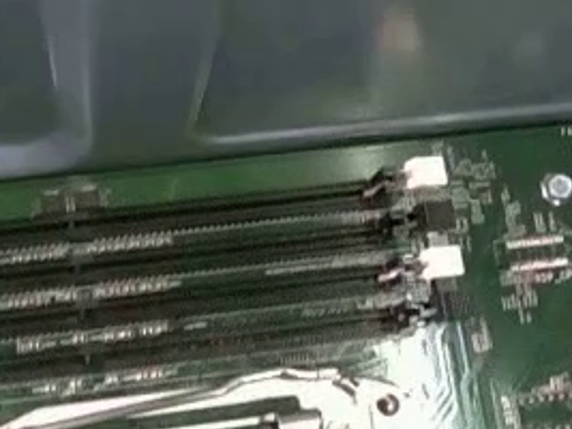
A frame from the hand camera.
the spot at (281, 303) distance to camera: 19.7 centimetres
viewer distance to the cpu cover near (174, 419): 18.4 centimetres
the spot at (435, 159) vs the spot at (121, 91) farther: the spot at (435, 159)
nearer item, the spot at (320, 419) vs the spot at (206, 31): the spot at (206, 31)
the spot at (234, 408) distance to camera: 18.7 centimetres
